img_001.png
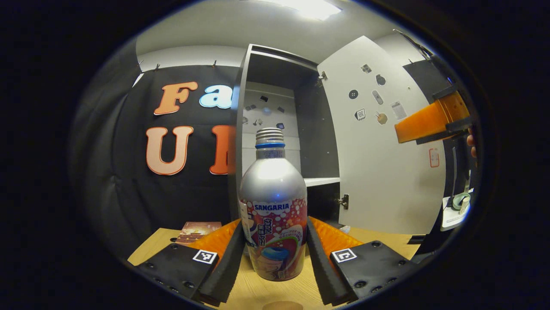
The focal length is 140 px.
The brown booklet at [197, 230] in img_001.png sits 416 mm from the camera.
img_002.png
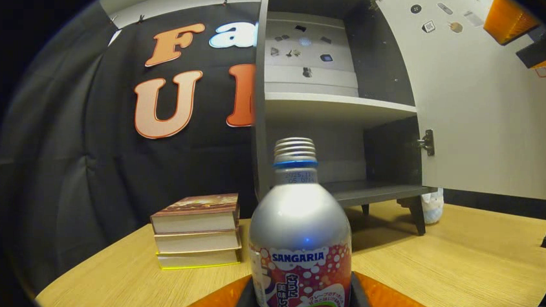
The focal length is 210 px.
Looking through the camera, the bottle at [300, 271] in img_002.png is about 86 mm away.
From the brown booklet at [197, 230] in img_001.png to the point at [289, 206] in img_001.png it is 535 mm.
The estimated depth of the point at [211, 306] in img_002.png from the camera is 83 mm.
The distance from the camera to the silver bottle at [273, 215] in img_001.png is 96 mm.
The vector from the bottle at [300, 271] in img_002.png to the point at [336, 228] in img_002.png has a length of 32 mm.
